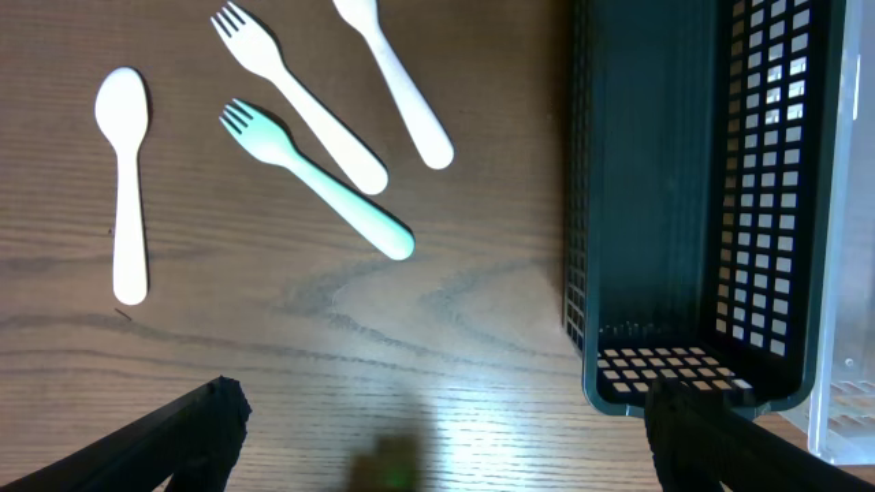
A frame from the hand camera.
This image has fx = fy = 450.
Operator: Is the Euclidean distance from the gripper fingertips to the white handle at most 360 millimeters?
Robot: yes
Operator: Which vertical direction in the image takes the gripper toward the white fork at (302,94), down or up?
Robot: up
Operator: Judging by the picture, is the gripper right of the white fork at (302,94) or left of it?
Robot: right
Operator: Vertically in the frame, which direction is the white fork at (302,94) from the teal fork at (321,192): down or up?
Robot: up
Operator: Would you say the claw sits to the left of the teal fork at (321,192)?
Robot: no
